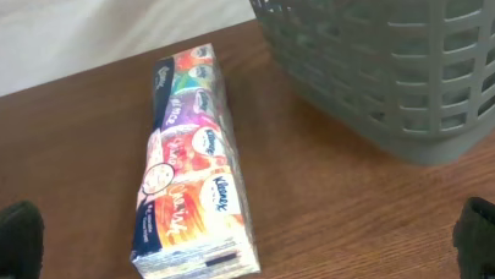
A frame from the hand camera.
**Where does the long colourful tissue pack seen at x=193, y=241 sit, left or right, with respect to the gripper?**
Left

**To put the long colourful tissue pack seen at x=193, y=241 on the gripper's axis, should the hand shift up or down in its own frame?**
Down

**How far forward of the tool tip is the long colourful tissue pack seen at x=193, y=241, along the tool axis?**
Around 105 mm

